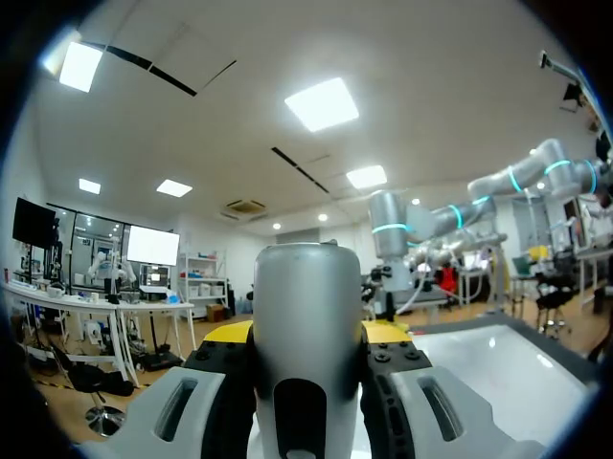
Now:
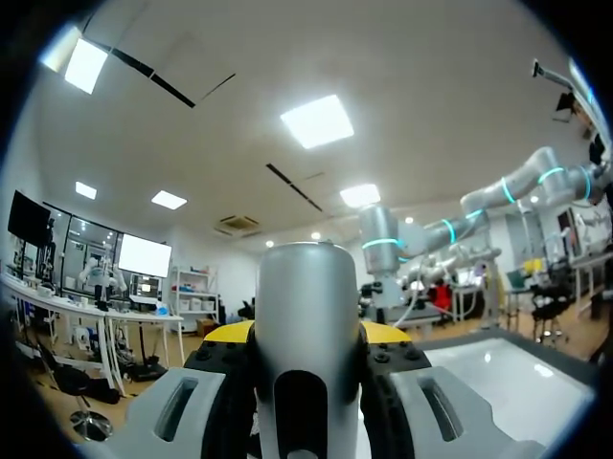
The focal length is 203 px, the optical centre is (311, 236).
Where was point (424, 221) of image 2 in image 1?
[432, 205]
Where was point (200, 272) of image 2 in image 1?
[208, 257]
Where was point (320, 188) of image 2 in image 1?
[326, 170]
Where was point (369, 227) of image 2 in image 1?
[377, 212]
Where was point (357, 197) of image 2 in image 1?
[364, 179]
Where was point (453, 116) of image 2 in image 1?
[459, 99]
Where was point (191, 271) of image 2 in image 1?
[199, 257]
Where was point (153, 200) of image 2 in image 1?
[158, 189]
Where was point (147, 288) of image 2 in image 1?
[157, 277]
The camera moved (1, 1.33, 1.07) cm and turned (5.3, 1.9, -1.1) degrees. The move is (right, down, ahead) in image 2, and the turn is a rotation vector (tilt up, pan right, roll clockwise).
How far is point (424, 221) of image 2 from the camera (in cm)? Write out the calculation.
Same point in image 1: (432, 205)
Lens distortion: too large to triangulate
Depth ≈ 441.6 cm
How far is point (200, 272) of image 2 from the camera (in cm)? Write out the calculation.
Same point in image 1: (208, 257)
Lens distortion: too large to triangulate
Depth ≈ 427.3 cm
